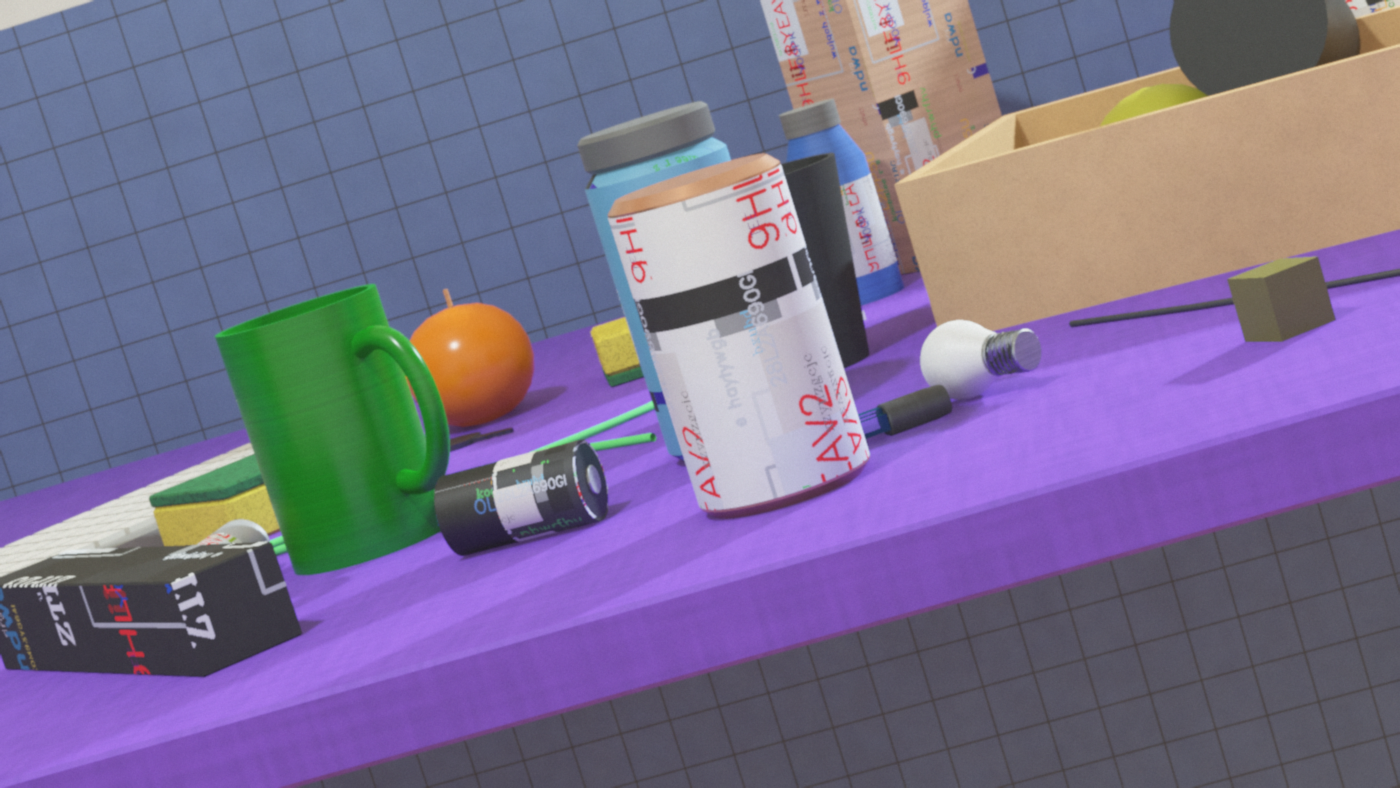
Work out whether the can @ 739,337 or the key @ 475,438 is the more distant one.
The key.
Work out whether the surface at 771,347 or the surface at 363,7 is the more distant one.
The surface at 363,7.
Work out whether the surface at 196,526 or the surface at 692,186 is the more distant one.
The surface at 196,526.
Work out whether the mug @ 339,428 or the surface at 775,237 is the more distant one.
The mug @ 339,428.
